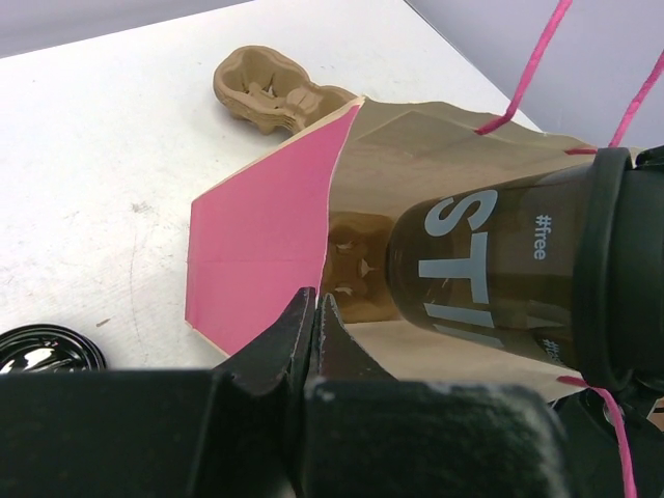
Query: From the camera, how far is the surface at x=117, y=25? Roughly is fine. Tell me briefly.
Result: That's 56cm.
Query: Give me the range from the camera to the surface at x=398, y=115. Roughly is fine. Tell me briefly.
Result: Estimated at 16cm.
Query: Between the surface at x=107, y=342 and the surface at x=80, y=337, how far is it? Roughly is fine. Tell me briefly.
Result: I'd say 4cm.
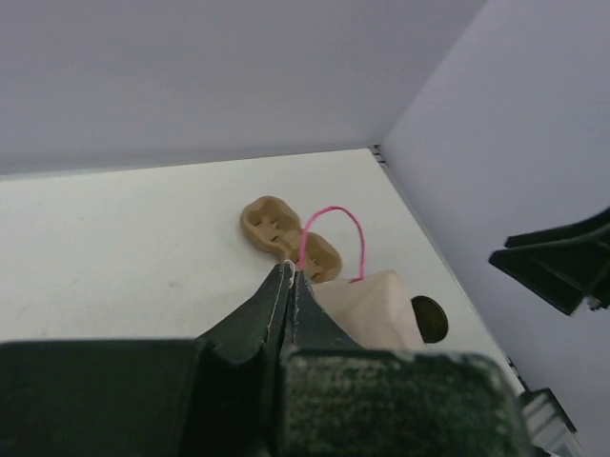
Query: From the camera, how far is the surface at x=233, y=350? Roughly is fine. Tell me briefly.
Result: That's 7cm.
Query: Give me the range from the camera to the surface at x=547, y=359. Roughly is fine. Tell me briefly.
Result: Estimated at 80cm.
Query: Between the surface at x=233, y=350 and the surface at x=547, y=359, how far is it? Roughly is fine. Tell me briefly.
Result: I'd say 95cm.
